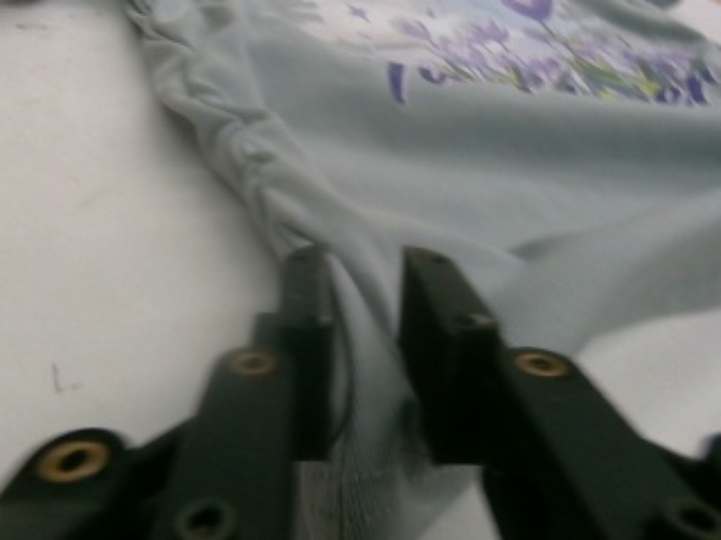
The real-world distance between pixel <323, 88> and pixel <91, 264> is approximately 9.6 cm.
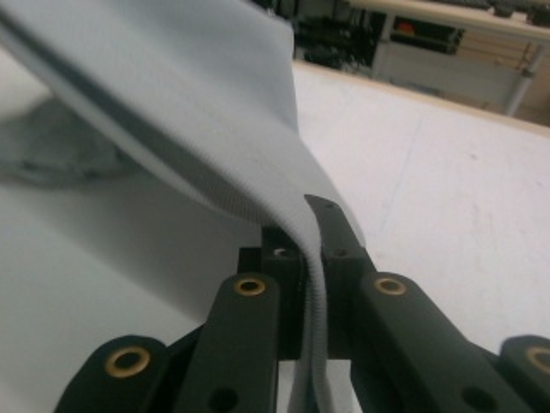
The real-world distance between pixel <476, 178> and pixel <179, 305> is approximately 24.4 cm.
